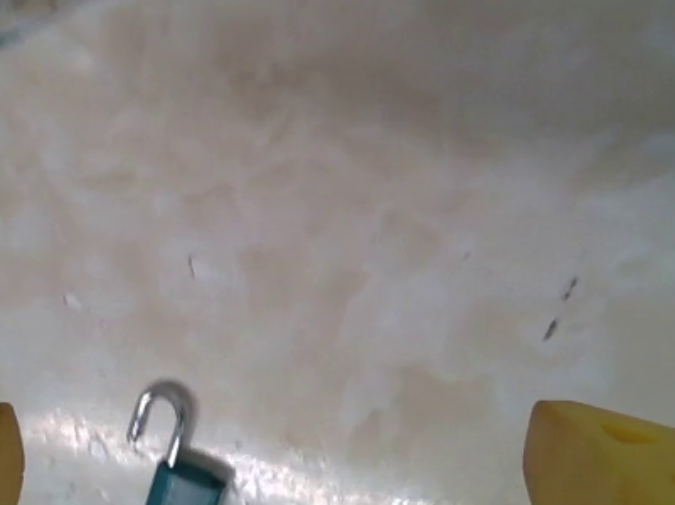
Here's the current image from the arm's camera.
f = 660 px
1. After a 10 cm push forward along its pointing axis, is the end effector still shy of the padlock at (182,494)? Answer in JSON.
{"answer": false}
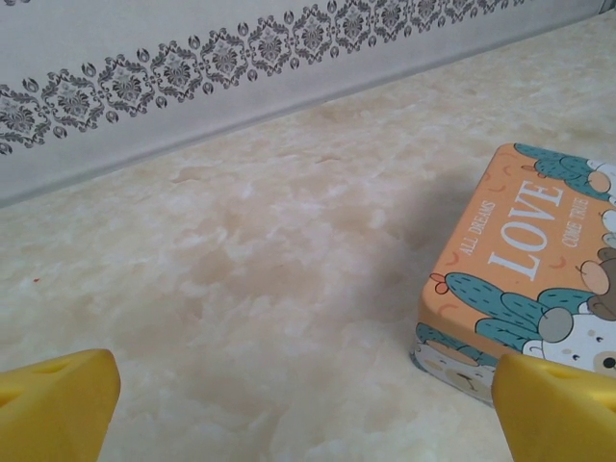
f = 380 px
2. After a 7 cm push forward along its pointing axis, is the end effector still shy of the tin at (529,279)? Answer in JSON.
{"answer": true}
